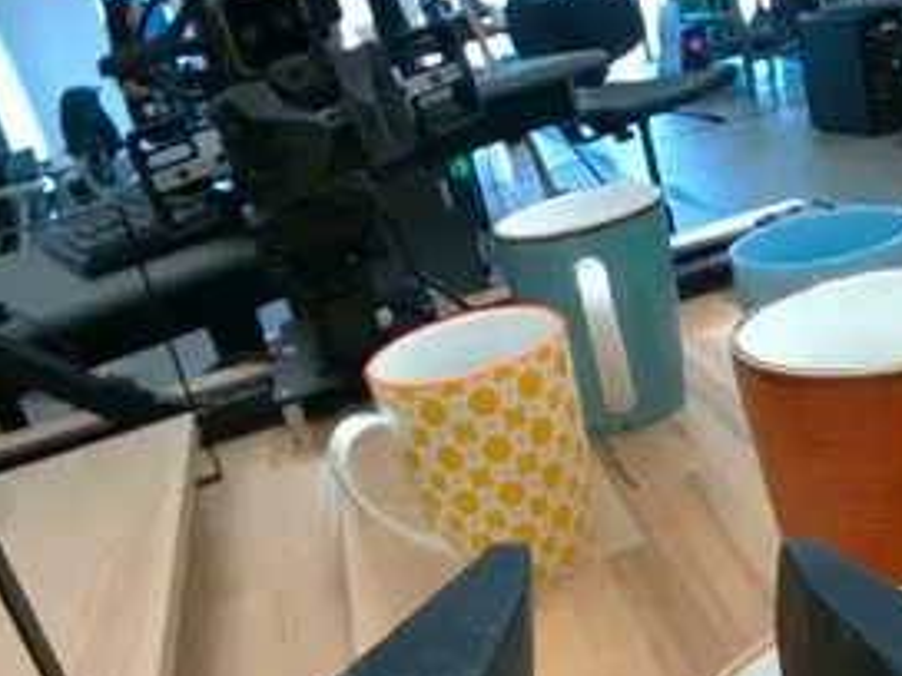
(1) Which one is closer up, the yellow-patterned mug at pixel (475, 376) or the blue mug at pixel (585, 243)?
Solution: The yellow-patterned mug, it seems.
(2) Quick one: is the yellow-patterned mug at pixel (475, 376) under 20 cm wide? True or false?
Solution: true
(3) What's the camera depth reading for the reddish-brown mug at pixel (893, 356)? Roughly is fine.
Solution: Its depth is about 31 cm.
